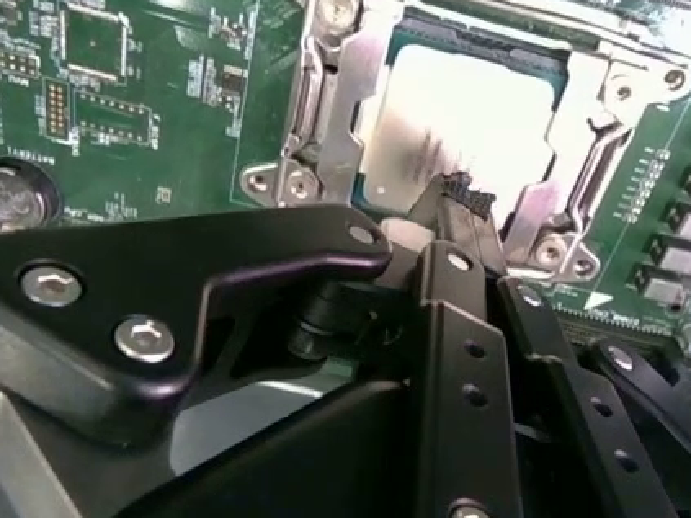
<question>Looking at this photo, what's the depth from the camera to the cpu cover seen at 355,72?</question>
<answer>15.2 centimeters</answer>
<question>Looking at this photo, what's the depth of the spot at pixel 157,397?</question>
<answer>7.0 centimeters</answer>
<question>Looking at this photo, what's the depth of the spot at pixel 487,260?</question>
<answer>12.9 centimeters</answer>
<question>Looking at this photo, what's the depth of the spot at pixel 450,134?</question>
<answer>15.5 centimeters</answer>
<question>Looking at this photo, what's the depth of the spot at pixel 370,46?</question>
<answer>14.8 centimeters</answer>
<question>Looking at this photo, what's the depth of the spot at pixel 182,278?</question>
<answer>8.5 centimeters</answer>
